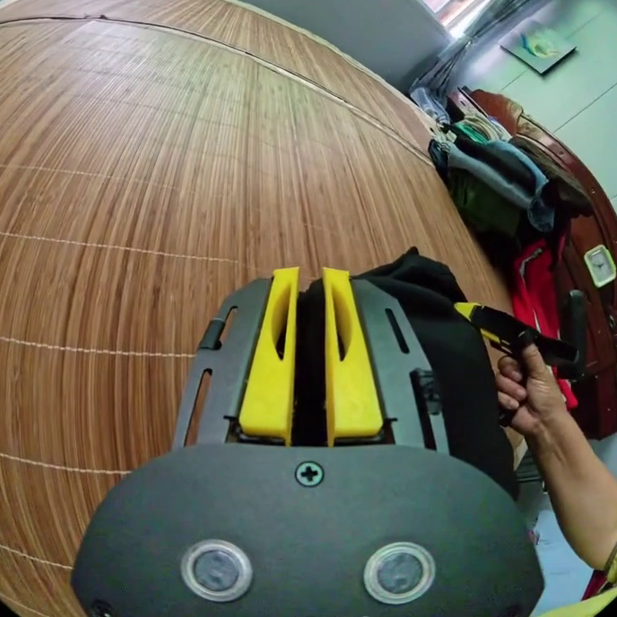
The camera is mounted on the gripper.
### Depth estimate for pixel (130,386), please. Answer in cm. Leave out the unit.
13.4

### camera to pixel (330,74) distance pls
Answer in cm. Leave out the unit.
55.5

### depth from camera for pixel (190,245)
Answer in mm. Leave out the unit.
187

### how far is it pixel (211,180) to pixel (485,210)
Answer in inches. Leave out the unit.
31.1

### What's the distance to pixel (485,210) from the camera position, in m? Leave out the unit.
0.634

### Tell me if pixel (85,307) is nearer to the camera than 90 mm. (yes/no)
no

